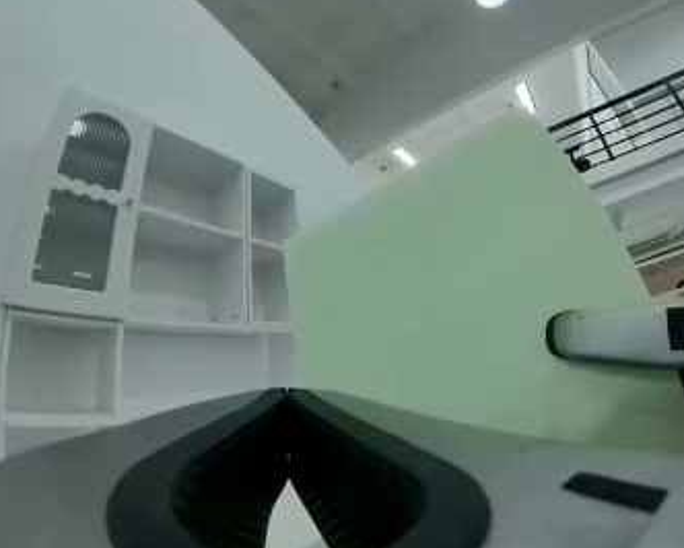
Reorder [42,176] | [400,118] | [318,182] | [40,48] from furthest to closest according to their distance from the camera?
[400,118] > [318,182] > [40,48] > [42,176]

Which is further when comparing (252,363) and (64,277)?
(252,363)

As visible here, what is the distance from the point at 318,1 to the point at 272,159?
11.969 feet

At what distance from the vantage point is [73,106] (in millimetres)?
594

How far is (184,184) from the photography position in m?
1.127

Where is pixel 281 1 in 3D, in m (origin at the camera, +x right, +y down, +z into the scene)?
(-0.714, -3.781, 3.306)

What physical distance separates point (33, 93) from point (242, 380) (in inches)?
54.11

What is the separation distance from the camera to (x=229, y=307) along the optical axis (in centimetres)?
103.3

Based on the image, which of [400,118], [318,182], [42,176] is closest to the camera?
[42,176]

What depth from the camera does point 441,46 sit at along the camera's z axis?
4.494m

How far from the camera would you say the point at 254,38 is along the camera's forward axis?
3.723 metres

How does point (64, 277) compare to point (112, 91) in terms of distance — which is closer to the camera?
point (64, 277)

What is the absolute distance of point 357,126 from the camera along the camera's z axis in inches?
214.01

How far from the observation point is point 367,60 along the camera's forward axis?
454.6 centimetres

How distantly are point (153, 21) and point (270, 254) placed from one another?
144.4 cm

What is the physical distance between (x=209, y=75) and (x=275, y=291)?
124.9cm

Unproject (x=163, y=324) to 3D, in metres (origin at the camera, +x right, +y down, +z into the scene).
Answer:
(-0.487, 0.151, 0.775)

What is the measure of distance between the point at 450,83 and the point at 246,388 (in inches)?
219.31

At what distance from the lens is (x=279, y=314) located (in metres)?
1.290

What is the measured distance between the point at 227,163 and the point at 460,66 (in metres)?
5.254

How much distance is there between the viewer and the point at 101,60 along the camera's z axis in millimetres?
898

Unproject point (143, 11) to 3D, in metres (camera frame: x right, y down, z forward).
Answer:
(-1.015, -1.395, 1.091)
